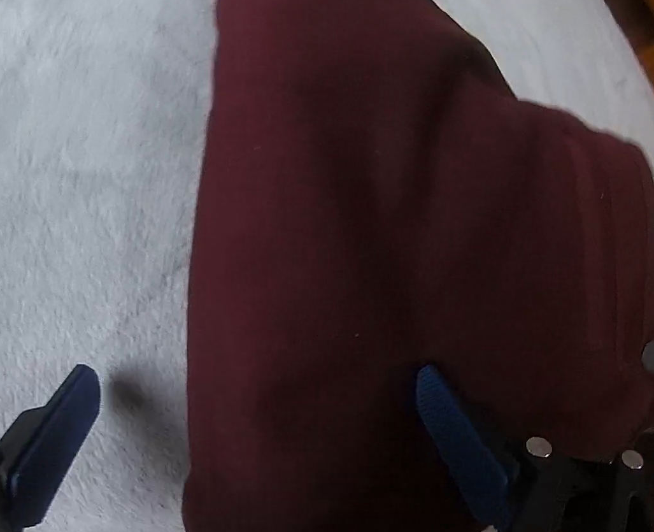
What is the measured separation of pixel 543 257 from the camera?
0.159 meters

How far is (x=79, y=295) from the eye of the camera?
122 millimetres

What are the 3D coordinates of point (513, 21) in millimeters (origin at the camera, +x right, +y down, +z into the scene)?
(200, -235, 304)

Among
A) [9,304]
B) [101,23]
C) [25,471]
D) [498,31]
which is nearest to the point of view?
[25,471]

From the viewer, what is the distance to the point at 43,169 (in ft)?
0.396

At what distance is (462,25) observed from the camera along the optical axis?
26.1 centimetres

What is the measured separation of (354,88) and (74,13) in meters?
0.145

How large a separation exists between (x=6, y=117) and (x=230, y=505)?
17.7 cm

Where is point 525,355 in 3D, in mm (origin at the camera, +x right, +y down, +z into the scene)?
(84, 37, 146)

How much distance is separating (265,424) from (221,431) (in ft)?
0.052

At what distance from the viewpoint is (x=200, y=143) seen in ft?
0.495

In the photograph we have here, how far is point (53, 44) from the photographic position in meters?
0.128

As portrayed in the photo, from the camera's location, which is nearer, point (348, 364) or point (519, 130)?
point (348, 364)

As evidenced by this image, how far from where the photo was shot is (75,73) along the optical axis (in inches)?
5.17

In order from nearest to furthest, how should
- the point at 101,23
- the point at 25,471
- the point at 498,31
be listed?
1. the point at 25,471
2. the point at 101,23
3. the point at 498,31

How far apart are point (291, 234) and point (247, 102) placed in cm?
5.3

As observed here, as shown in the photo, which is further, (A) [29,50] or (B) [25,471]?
(A) [29,50]

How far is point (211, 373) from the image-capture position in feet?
0.390

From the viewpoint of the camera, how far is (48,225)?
0.119 metres

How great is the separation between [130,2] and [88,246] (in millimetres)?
132

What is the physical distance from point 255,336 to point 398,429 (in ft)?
0.191

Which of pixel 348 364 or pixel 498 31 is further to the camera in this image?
pixel 498 31

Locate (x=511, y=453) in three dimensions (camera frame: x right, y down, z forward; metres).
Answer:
(0.042, 0.040, 0.071)
